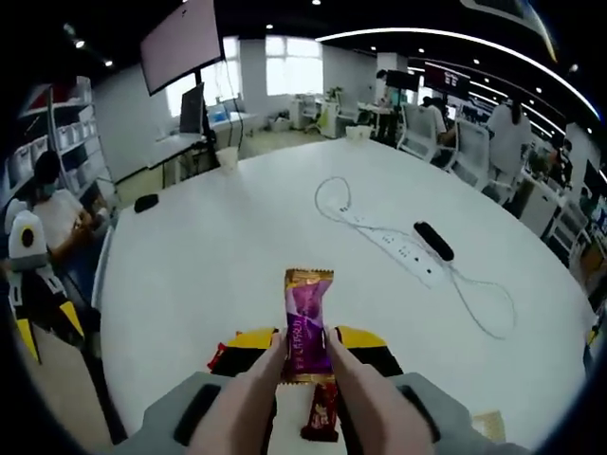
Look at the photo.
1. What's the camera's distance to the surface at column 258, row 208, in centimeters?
46.5 centimeters
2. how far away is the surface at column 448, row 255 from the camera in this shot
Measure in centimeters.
32.0 centimeters
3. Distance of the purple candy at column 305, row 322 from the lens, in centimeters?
12.2 centimeters
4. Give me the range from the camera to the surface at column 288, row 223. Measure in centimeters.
41.8 centimeters
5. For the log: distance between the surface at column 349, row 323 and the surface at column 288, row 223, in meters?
0.241 meters
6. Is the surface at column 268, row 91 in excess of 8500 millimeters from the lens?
nope
